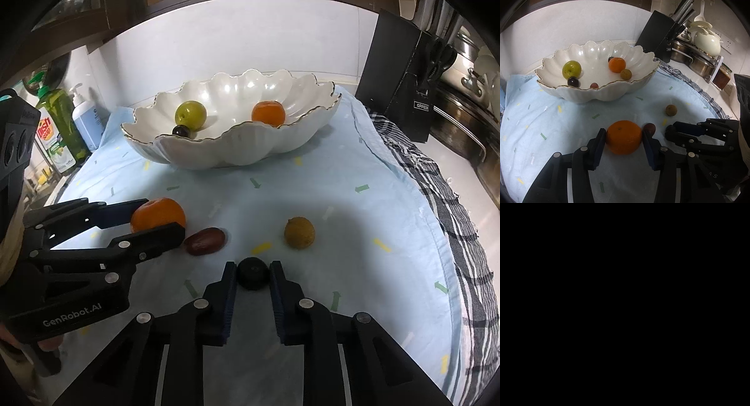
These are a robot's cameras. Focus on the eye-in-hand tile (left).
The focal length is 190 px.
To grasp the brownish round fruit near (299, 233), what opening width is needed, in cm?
2.2 centimeters

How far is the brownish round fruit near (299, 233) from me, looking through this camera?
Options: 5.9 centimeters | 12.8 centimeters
12.8 centimeters

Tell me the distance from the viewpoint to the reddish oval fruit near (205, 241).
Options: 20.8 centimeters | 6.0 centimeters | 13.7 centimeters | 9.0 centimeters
13.7 centimeters

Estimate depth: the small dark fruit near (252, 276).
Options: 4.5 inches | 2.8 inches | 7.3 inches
4.5 inches

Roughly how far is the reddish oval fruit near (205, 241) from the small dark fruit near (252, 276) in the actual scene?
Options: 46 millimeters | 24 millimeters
46 millimeters

